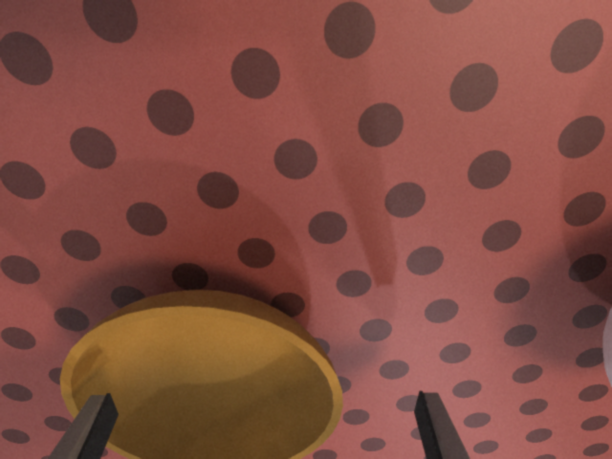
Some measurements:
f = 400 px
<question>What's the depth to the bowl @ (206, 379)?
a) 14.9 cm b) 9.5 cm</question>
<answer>a</answer>
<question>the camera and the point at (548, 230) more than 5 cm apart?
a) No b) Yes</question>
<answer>b</answer>
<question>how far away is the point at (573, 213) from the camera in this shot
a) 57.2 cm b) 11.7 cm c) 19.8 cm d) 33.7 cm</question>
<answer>b</answer>
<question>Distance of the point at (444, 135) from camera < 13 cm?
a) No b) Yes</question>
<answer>b</answer>
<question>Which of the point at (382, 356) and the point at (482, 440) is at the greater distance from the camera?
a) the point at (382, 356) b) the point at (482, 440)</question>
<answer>b</answer>
